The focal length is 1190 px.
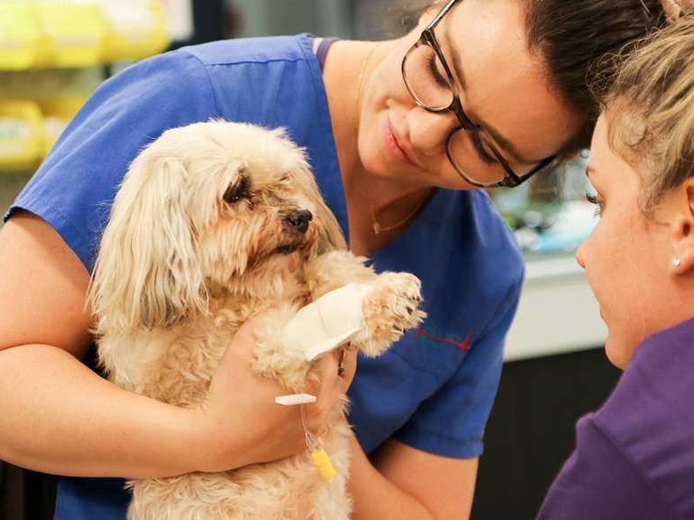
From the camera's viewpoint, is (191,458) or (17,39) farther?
(17,39)

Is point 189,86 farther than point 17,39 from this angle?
No

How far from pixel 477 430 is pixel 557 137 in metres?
0.45

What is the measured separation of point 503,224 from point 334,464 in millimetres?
481

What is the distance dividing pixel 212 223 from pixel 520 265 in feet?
1.68

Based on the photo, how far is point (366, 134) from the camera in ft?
5.17

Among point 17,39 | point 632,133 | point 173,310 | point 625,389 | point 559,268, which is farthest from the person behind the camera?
point 559,268

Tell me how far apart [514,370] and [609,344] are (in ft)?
8.24

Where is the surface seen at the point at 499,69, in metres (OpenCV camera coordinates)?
(0.20, -0.24, 1.53)

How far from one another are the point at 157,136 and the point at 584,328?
2.55 m

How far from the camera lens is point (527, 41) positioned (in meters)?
1.51

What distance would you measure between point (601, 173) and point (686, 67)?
0.13 meters

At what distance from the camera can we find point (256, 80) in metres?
1.57

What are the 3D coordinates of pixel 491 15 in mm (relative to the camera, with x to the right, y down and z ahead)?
(187, -317, 1543)

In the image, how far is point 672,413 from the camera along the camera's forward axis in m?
0.93

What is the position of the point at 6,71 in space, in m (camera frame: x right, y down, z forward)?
(-1.01, -0.56, 3.48)

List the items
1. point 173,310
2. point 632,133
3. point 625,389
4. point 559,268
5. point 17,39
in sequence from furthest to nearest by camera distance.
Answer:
point 559,268 > point 17,39 > point 173,310 > point 632,133 > point 625,389

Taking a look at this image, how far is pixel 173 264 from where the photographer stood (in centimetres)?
145

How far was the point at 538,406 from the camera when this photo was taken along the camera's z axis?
3.79 meters

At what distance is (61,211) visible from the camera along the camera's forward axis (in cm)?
137

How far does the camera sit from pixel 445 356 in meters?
1.67

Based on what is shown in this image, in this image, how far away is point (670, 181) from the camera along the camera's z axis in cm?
112

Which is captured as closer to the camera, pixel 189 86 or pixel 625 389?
pixel 625 389
